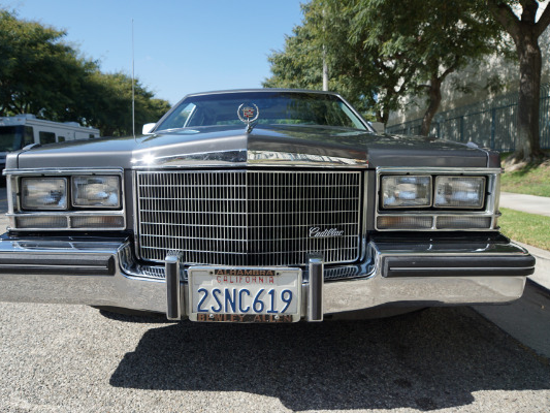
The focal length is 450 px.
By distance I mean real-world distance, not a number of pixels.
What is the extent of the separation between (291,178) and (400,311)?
0.90 meters

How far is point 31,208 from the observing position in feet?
7.44

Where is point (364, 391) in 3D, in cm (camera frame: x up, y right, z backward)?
(-87, 42, -210)

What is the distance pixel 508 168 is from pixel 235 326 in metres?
10.4

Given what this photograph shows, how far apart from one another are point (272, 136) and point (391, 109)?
16.8m

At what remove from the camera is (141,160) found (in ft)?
7.03

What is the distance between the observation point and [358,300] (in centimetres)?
206

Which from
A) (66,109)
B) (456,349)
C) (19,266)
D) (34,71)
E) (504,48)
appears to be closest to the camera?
(19,266)

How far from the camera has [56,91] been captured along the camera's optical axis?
21463mm

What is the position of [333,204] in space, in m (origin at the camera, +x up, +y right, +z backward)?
(0.01, 0.28, -2.17)

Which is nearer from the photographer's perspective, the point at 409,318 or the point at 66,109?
the point at 409,318

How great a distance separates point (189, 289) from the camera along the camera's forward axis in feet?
6.38

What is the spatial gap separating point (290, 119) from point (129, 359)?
2112 millimetres

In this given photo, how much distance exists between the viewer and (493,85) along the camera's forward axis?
1687 cm

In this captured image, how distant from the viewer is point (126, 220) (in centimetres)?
223

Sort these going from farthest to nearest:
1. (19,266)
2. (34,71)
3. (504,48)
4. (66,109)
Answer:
(66,109)
(34,71)
(504,48)
(19,266)

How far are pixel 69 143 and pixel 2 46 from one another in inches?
707

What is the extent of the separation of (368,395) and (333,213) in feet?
2.82

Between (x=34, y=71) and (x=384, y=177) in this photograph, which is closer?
(x=384, y=177)

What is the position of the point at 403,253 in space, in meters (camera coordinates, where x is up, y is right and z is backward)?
(-0.22, 0.59, -2.07)

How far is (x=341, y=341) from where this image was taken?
105 inches

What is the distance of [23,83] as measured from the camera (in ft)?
62.9

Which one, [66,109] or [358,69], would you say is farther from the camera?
[66,109]
